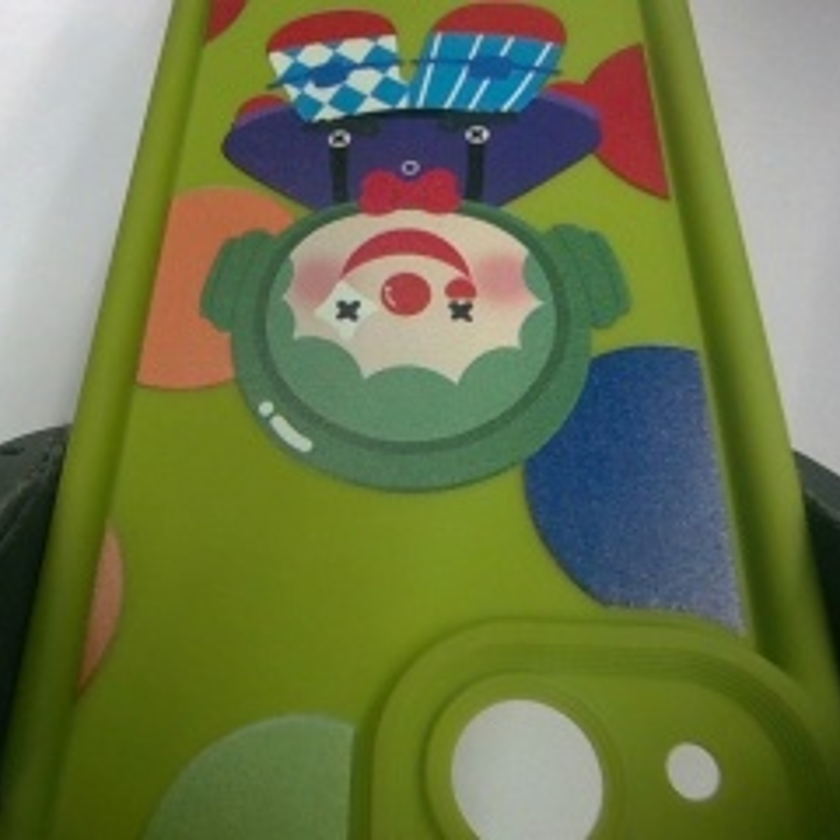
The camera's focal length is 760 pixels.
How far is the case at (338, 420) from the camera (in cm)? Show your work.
Actual size: about 6.6 cm
Edge pixels: (75, 420), (782, 420)
Apparent size = 782 - 75 = 707 px
Distance from the camera = focal length * actual size / apparent size = 760 * 6.6 / 707 = 7.1 cm
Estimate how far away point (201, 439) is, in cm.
7.3
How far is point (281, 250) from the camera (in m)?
0.082
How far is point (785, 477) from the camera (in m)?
0.065
